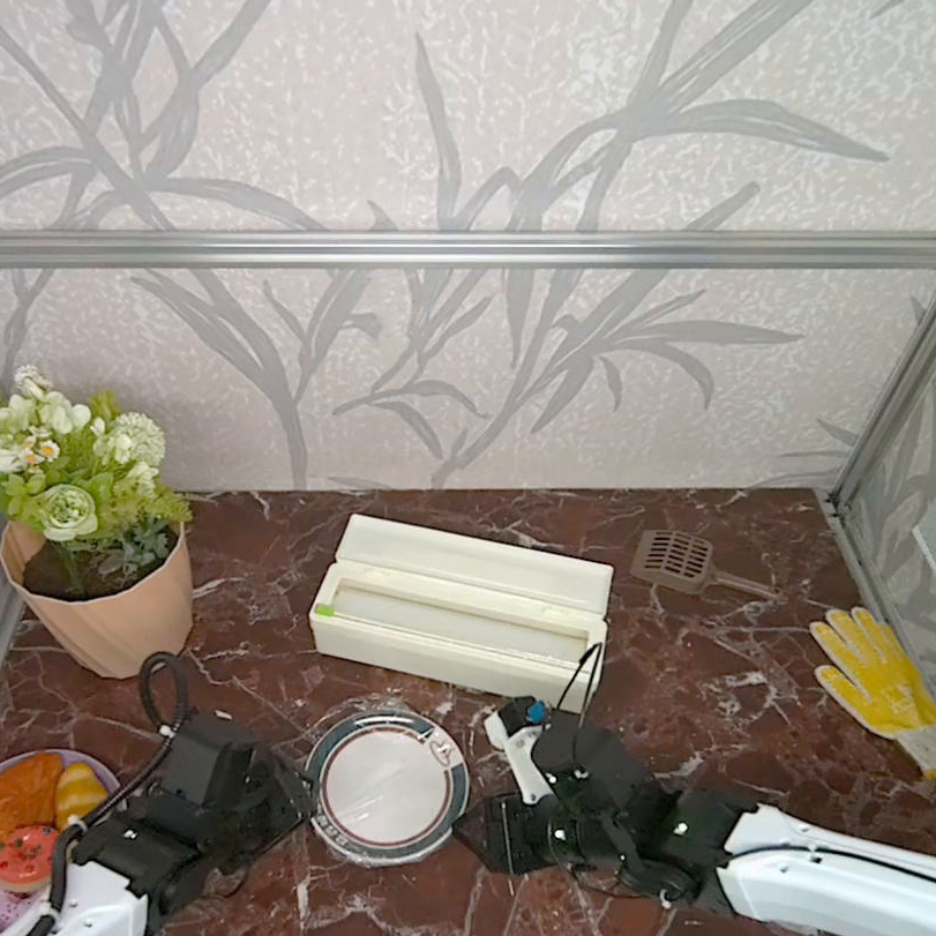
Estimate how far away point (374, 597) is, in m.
1.042
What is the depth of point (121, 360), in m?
1.100
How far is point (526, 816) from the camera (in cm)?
73.0
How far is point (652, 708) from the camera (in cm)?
101.4
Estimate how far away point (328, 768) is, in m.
0.953
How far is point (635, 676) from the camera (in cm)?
104.6
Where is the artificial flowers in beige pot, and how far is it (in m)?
(94, 543), 0.928 m
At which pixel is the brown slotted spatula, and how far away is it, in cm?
(678, 559), 112.7 cm
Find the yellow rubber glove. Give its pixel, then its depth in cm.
(870, 684), 101.7 cm
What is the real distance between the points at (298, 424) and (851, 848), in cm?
86.4
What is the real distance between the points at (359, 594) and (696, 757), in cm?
43.6
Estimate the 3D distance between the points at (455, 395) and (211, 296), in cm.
33.8
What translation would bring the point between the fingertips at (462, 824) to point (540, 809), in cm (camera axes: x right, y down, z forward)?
6.0, -4.1, -9.3
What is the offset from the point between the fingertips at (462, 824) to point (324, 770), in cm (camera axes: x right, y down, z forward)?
-14.4, -2.0, 13.4
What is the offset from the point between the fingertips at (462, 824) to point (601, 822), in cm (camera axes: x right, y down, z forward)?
9.2, -5.6, -18.2
